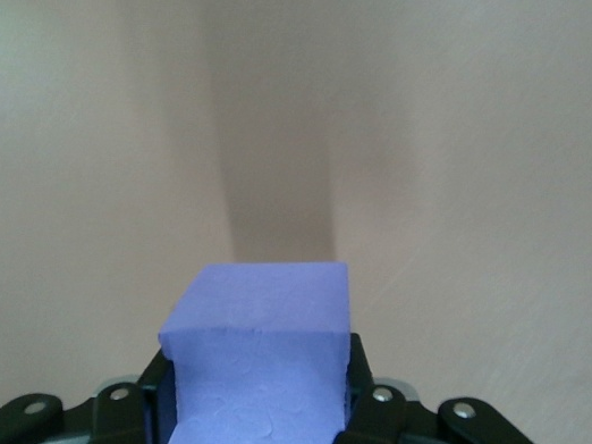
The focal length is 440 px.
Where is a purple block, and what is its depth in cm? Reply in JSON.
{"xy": [256, 335], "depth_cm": 13.0}
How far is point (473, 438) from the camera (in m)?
0.10
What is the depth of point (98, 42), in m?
0.30
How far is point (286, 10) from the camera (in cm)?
26.0
